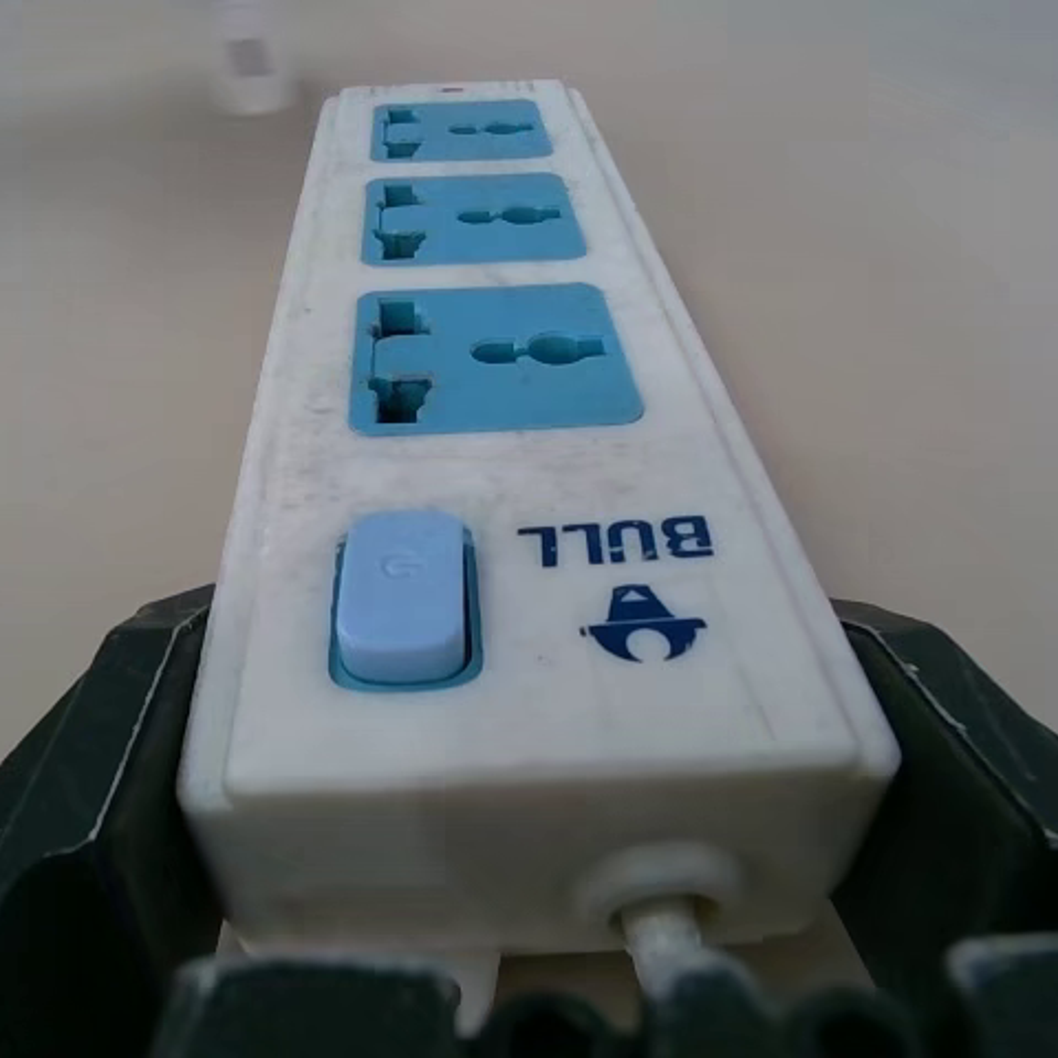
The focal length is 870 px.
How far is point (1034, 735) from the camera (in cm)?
6.3
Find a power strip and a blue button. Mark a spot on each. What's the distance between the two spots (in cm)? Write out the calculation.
Power strip: at (530, 684), depth ≈ 6.9 cm
Blue button: at (397, 622), depth ≈ 7.1 cm
Offset in the image plane ≈ 1.2 cm
Depth offset = 7.1 - 6.9 = 0.2 cm
Distance = sqrt(offset in the image plane^2 + depth offset^2) = sqrt(1.2^2 + 0.2^2) = 1.2 cm
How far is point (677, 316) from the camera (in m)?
0.12
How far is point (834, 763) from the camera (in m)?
0.06
